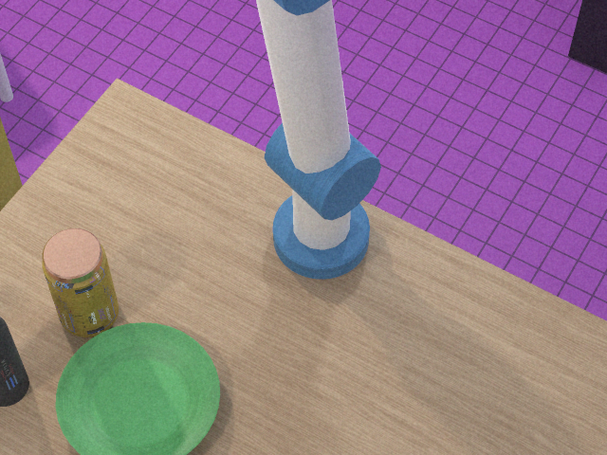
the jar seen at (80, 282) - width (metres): 0.08
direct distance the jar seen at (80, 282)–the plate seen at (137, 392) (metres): 0.17
